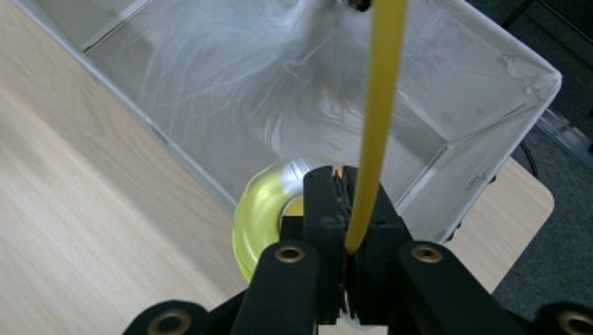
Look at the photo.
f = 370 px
**Question:** What's the range from the camera to the open bin at 489,74?
**Answer:** 362 millimeters

**Question:** What is the Euclidean distance between the open bin at 489,74 and the point at 521,235?
**Answer:** 236 millimeters

**Question:** the depth at the point at 108,52?
**Answer:** 501 millimeters

**Question:** Please determine how far apart the point at 310,200 and the point at 463,319 are.
**Answer:** 49 millimeters

**Question:** Checking: how far is the point at 463,319 from my camera right now?
**Answer:** 54 millimeters

**Question:** Can you measure the point at 108,52 to the point at 491,131?
**Answer:** 492 millimeters

